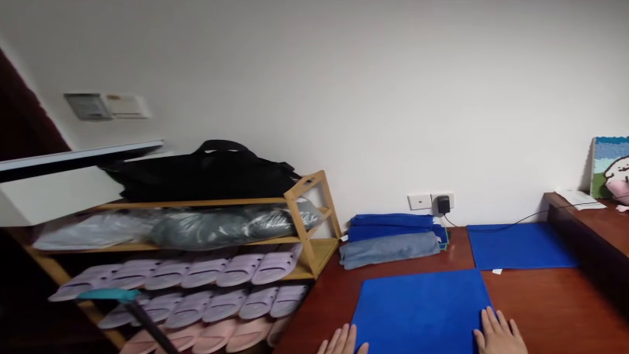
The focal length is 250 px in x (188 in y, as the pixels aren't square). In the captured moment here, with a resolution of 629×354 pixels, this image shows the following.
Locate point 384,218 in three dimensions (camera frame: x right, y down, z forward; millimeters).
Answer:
(227, 204, 918)

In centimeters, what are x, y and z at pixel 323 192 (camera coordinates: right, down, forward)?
(2.9, 7.5, 100.2)

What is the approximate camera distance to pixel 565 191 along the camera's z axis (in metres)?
0.668

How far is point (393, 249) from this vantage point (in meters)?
0.843

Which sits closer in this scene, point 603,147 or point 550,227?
point 603,147

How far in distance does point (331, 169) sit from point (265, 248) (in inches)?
18.97

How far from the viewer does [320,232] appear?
3.636ft

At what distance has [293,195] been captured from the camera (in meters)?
0.765

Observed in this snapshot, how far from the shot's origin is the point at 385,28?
31.84 inches

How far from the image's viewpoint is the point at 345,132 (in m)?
0.929

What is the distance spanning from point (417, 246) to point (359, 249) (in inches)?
7.55

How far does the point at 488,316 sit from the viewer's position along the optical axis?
1.600ft

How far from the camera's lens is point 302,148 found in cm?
99.0

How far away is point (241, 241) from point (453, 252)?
0.626m

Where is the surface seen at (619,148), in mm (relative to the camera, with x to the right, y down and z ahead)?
(992, -127, 501)

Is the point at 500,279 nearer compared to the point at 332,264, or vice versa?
the point at 500,279

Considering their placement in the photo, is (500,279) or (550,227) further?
(550,227)

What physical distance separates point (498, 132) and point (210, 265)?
3.838 ft

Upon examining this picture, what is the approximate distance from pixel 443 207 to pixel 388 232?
226 millimetres

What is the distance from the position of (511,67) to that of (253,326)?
1.678 meters

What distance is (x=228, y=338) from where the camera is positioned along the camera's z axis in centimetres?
118.3
